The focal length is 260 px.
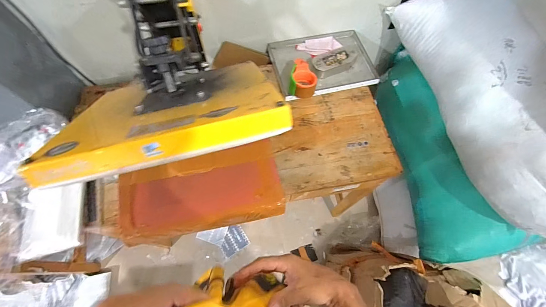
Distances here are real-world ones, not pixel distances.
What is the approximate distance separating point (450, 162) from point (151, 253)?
56.98 inches

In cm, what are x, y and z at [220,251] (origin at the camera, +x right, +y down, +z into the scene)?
(-28.5, 52.7, 137.7)

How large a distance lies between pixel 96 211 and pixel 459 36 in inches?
47.32

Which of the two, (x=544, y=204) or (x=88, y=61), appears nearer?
(x=544, y=204)

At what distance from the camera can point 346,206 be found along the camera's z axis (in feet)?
4.10

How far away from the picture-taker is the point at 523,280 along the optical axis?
4.348 feet

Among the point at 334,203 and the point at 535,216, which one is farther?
the point at 334,203

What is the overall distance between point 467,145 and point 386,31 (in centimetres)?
58.5

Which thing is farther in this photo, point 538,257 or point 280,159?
point 538,257

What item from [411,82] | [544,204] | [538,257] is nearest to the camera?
[544,204]

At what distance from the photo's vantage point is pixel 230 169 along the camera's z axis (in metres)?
0.63

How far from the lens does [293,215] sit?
145.9 cm

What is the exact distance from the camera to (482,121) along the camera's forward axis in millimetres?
737

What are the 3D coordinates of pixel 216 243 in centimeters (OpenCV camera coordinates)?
(-30.7, 48.9, 139.3)

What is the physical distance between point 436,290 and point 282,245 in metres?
0.73

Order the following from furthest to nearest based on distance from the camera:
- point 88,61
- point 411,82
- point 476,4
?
point 411,82, point 88,61, point 476,4

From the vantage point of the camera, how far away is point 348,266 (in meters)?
1.06

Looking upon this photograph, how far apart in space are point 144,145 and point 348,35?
944mm

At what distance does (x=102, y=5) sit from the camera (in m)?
0.72

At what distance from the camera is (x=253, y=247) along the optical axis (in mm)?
1401

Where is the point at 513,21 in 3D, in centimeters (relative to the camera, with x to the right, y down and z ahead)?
(63.3, -34.8, 67.4)

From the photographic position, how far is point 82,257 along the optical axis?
1.24 meters

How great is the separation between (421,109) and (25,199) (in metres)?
1.36
